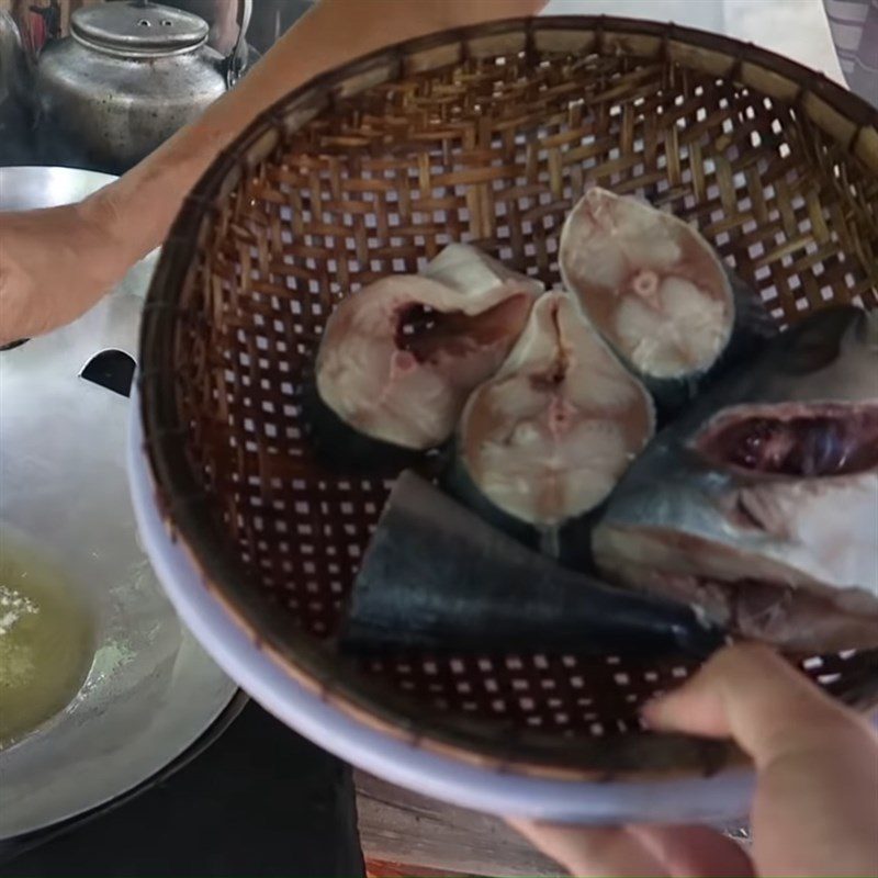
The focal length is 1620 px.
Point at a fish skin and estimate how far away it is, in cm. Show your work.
Position in the image: (495, 593)
Endpoints: (363, 563), (722, 642)
Apparent span = √((722 - 363)² + (642 - 563)²) = 368 px
Physical span ≈ 15.5 cm
Distance = focal length · physical span / apparent span = 1620 · 15.5 / 368 = 68.2 cm
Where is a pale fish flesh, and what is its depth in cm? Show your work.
Position in the image: (554, 420)
Endpoints: (521, 519), (576, 304)
Apparent span = √((576 - 521)² + (519 - 304)²) = 222 px
Physical span ≈ 10.3 cm
Distance = focal length · physical span / apparent span = 1620 · 10.3 / 222 = 75.2 cm
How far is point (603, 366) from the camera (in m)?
0.77
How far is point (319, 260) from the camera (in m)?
0.80
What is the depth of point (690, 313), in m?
0.77
